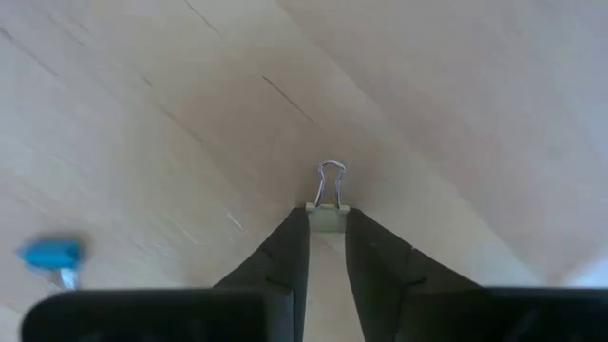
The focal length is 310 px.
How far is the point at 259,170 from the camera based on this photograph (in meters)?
0.10

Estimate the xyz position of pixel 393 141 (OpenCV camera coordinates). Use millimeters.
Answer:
(30, -10, 106)

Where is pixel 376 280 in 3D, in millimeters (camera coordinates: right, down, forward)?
(17, 25, 71)

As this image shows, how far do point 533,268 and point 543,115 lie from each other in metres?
0.06

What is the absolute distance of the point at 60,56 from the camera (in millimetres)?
90

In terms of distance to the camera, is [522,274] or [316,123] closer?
[316,123]

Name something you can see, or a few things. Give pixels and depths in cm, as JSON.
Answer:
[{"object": "small binder clip", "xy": [327, 214], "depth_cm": 10.8}]

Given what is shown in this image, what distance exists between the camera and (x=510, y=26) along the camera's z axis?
0.322 feet

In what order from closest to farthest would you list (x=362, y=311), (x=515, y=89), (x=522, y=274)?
(x=362, y=311) < (x=515, y=89) < (x=522, y=274)

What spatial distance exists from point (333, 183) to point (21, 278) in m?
0.12

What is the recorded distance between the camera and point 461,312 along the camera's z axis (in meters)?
0.04

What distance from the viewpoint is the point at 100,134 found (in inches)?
3.81

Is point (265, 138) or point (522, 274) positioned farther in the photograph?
point (522, 274)

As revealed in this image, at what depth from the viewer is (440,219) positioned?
116 mm

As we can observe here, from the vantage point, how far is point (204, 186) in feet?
0.34

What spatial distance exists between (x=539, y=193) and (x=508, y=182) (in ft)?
0.05

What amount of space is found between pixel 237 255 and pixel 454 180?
0.08 m

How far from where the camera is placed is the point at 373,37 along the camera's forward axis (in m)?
0.10
